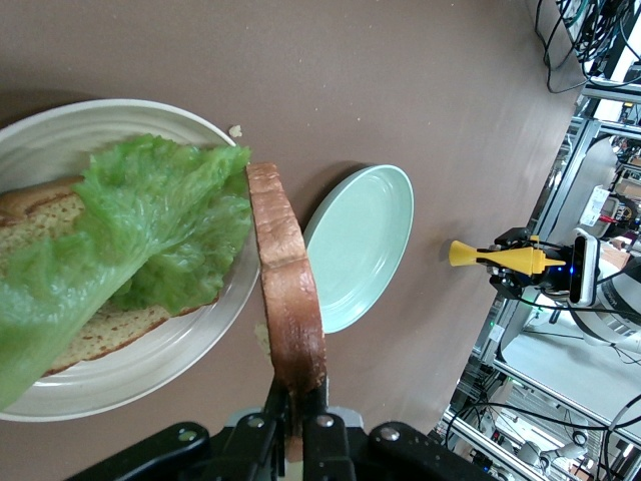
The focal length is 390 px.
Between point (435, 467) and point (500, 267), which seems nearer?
point (435, 467)

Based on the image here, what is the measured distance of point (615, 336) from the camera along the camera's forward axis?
0.601 meters

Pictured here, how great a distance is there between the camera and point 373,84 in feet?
1.208

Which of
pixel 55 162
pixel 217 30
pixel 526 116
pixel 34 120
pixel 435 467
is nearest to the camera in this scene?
pixel 435 467

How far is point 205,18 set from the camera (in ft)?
0.746

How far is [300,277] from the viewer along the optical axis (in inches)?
5.53

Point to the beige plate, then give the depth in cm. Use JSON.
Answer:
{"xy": [150, 372], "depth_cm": 27.7}

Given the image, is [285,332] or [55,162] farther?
[55,162]

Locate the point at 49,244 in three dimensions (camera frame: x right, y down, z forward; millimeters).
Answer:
(-125, 0, 175)

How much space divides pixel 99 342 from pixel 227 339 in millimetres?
133

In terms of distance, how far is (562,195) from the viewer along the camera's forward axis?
5.443 ft

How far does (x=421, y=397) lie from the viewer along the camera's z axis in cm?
104.1

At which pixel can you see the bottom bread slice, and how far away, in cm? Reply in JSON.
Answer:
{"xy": [90, 336], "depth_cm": 22.6}

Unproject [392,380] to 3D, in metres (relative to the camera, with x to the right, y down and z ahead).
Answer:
(0.137, 0.273, 0.781)

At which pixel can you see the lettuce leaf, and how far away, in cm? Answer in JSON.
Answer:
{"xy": [131, 236], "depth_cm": 19.3}

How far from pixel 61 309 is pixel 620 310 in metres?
0.671

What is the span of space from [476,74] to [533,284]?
33.3 cm

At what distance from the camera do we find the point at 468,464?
0.314 ft

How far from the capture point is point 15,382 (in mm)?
158

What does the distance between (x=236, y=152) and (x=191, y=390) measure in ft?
0.747
